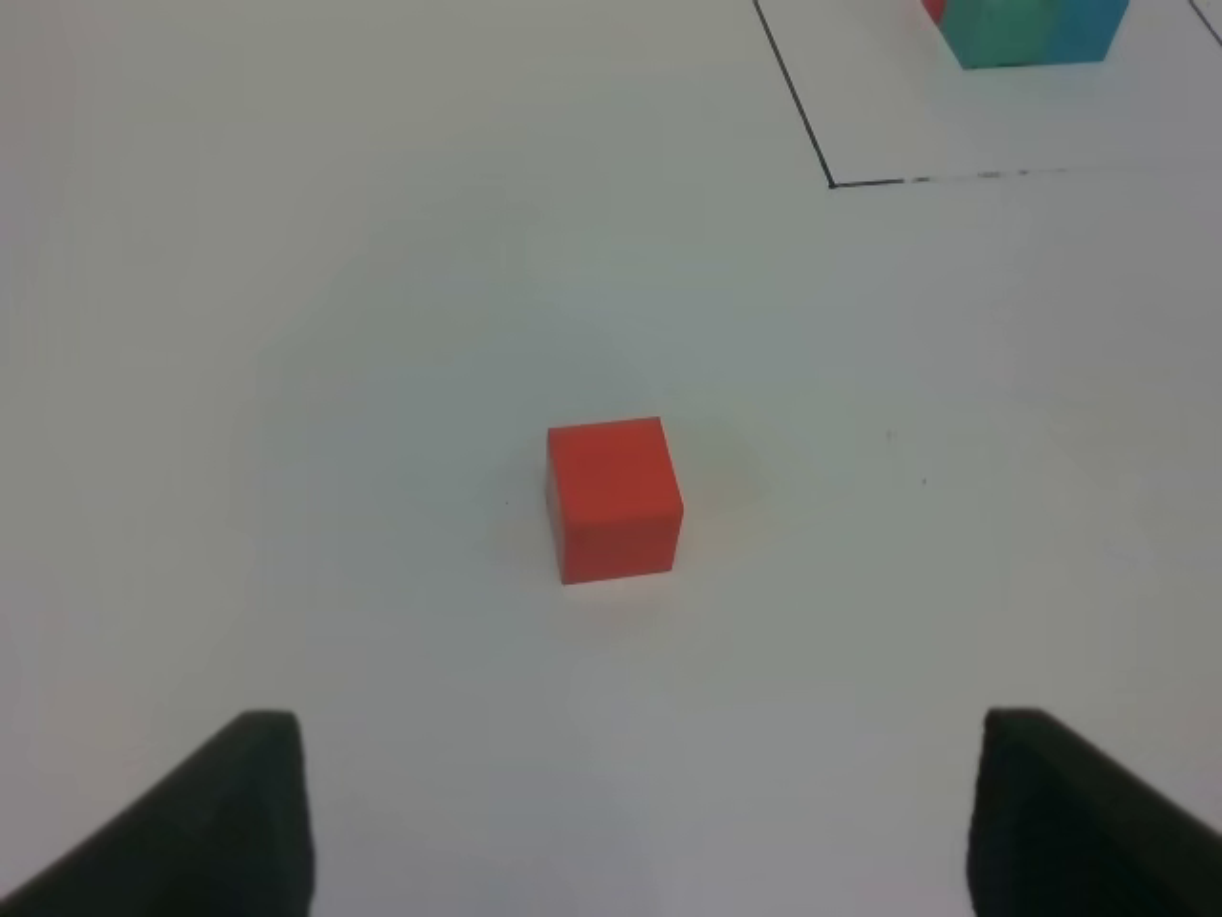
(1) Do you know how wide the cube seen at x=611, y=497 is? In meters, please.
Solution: About 0.042 meters across.
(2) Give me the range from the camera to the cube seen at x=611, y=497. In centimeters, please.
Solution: Roughly 37.6 centimeters from the viewpoint.
